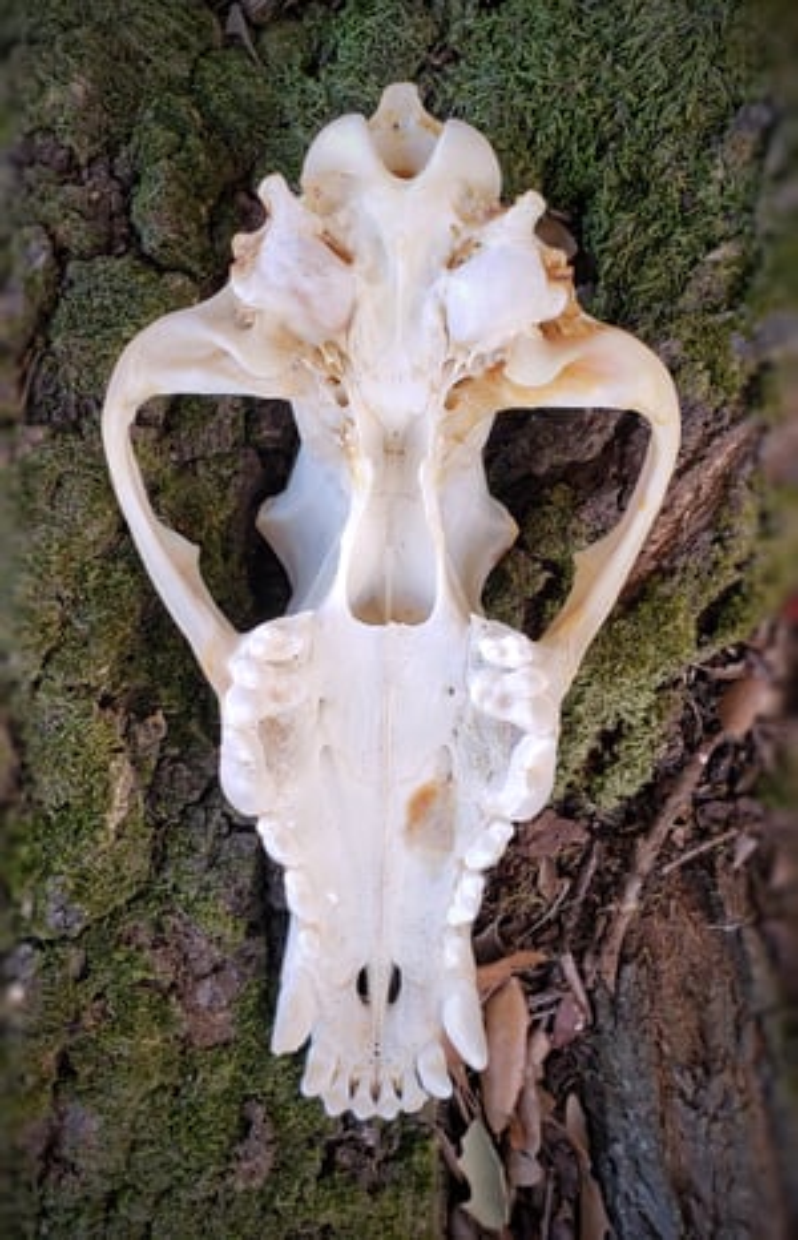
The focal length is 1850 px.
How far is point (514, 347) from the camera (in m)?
0.336
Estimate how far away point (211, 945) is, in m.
0.383
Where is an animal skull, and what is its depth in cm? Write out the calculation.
Location: (392, 573)
Edge pixels: (384, 1116), (400, 86)
Size in the image = √((400 − 384)² + (1116 − 86)²) = 1030 px
Actual size ≈ 19.2 cm
Distance = focal length × actual size / size in the image = 1850 × 19.2 / 1030 = 34.5 cm
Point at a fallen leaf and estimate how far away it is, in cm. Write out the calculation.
Location: (530, 1118)
Edge pixels: (522, 1188), (538, 1031)
Size in the image = √((538 − 522)² + (1188 − 1031)²) = 158 px
Actual size ≈ 3.4 cm
Distance = focal length × actual size / size in the image = 1850 × 3.4 / 158 = 39.8 cm
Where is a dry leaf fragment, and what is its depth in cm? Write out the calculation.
Location: (504, 1052)
Edge pixels: (498, 1134), (512, 977)
Size in the image = √((512 − 498)² + (1134 − 977)²) = 158 px
Actual size ≈ 3.3 cm
Distance = focal length × actual size / size in the image = 1850 × 3.3 / 158 = 38.6 cm
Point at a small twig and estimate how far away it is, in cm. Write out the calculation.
Location: (650, 858)
Edge pixels: (599, 975), (722, 733)
Size in the image = √((722 − 599)² + (975 − 733)²) = 271 px
Actual size ≈ 5.7 cm
Distance = focal length × actual size / size in the image = 1850 × 5.7 / 271 = 38.9 cm
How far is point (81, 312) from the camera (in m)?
0.373
